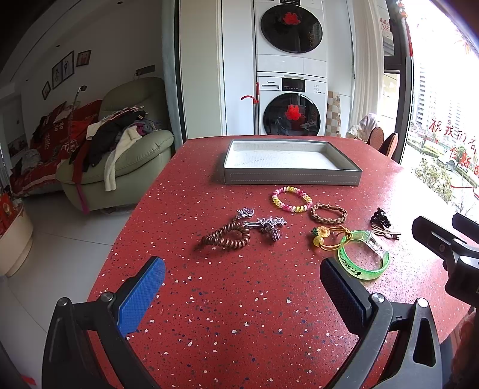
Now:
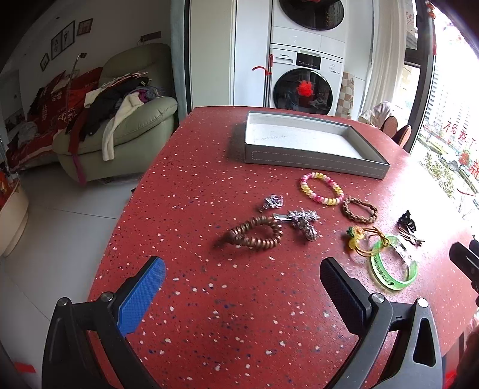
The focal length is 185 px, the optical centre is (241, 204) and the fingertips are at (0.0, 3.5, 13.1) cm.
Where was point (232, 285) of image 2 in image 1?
[206, 277]
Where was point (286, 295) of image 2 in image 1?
[251, 284]
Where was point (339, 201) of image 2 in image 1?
[306, 208]
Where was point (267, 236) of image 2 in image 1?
[236, 239]
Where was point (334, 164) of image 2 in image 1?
[306, 177]
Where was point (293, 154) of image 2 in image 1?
[266, 172]
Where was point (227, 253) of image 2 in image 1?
[204, 254]
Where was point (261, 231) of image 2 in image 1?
[233, 236]
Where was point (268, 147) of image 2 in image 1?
[243, 169]
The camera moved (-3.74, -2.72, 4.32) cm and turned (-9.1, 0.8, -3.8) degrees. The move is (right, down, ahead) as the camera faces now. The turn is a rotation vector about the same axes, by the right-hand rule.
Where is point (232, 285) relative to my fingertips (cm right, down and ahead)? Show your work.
Same point in image 1: (206, 277)
Lens distortion: small
Without the rotation = (206, 277) rotated by (9.1, -0.8, 3.8) degrees = (201, 243)
Parallax in y = 243 − 285 = -42 px
Pixels from centre = 243 − 204 = 39 px
Depth = (focal length × move down − pixels from centre × move ahead) ÷ parallax = (185 × (-2.72) − 39 × 4.32) ÷ (-42) = (-503.2 − 168.48) ÷ (-42) = -671.68 ÷ (-42) = 16.0 cm
Right of the camera ≈ -0.9 cm
Down from the camera ≈ 7.5 cm
From the fingertips = (right, down, depth) − fingertips = (-0.9, 7.5, 16.0) − (0.0, 3.5, 13.1) = (-0.9, 4.0, 2.9) cm
Between the fingers? no
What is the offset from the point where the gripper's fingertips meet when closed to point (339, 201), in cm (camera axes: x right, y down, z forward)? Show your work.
Same point in image 1: (306, 208)
Lens distortion: too large to triangulate
Depth by eye ≈ 23.2 cm
Right of the camera ≈ 13.6 cm
Down from the camera ≈ -0.4 cm
From the fingertips = (right, down, depth) − fingertips = (13.6, -0.4, 23.2) − (0.0, 3.5, 13.1) = (13.6, -3.9, 10.1) cm
Between the fingers? no
